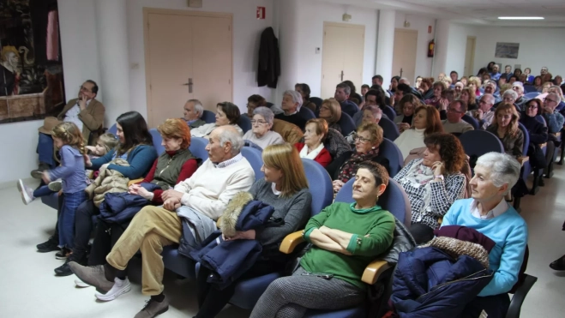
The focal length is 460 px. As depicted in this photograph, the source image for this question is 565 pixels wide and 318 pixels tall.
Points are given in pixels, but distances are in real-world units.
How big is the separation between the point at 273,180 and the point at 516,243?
4.42ft

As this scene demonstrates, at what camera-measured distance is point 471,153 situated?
14.3 feet

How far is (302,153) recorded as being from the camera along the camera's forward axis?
4.03 metres

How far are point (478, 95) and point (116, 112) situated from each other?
6.78m

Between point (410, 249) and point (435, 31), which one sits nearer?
point (410, 249)

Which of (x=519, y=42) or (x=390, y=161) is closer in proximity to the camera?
(x=390, y=161)

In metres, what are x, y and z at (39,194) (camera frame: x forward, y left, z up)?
(3.82, 2.00, -0.29)

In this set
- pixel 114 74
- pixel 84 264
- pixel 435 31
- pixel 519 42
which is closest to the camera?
pixel 84 264

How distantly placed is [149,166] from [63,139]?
0.65 metres

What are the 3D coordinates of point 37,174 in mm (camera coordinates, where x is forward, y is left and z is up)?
(5414, 2856, -180)

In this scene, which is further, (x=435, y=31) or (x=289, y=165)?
(x=435, y=31)

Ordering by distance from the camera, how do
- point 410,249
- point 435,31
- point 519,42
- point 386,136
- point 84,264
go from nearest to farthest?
point 410,249 → point 84,264 → point 386,136 → point 435,31 → point 519,42

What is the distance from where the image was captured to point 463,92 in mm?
6891

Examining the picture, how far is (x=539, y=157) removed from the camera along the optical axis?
16.7ft

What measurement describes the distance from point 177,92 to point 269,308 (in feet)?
17.9

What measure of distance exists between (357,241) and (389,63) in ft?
31.5

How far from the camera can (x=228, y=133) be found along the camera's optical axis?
3.16 metres

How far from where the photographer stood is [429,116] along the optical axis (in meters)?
4.25

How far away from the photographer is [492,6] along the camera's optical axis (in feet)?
33.8

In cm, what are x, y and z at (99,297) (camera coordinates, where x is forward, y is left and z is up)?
(308, 122, -92)

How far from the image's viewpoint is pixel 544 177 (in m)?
6.25

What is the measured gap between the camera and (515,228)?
7.07ft

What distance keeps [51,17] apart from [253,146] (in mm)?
3316
